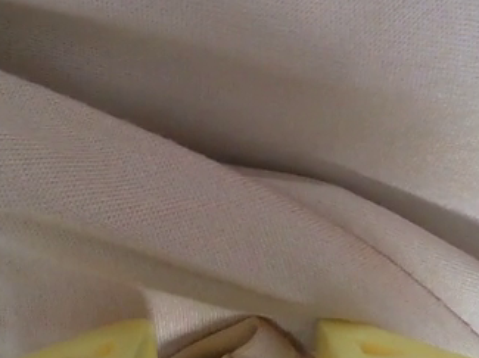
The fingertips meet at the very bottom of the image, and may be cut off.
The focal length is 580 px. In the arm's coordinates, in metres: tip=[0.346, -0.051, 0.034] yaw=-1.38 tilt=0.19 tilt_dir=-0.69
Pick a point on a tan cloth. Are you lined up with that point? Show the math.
Tan cloth: pixel (65, 0)
Where the gripper would land: (236, 350)
Error right in the image: about -0.023 m
Error up in the image: about 0.054 m
Image right, in the arm's axes = (cos(yaw), sin(yaw)) = (cos(-1.38), sin(-1.38)) = (0.190, -0.982)
Image up, in the arm's axes = (-sin(yaw), cos(yaw)) = (0.982, 0.190)
Move = error right * image right + error up * image up = -0.023 * (0.190, -0.982) + 0.054 * (0.982, 0.190) = (0.049, 0.033) m
Goal = tip + move = (0.346, -0.051) + (0.049, 0.033) = (0.395, -0.018) m
Distance to move = sqrt(0.049^2 + 0.033^2) = 0.059 m
Lined up (within 0.02 m)? 0.059 >= 0.02, so no
